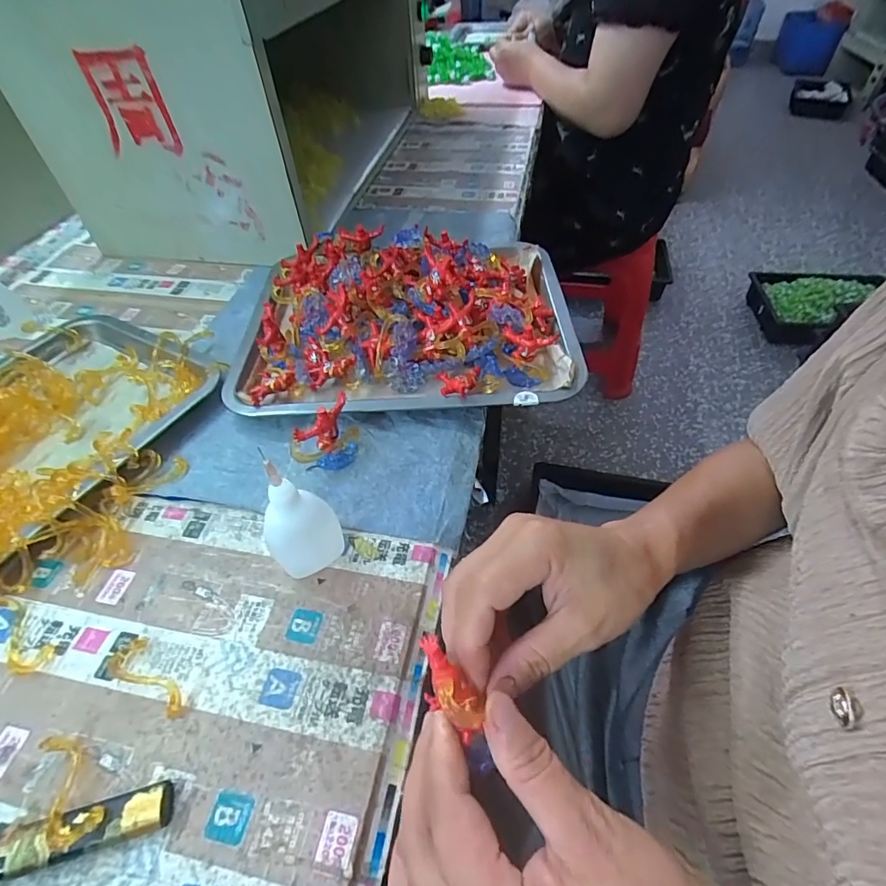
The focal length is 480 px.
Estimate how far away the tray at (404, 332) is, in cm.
46.2
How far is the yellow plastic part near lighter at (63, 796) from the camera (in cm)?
24.0
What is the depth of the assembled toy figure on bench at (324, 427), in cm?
36.3
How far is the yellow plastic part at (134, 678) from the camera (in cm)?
27.9
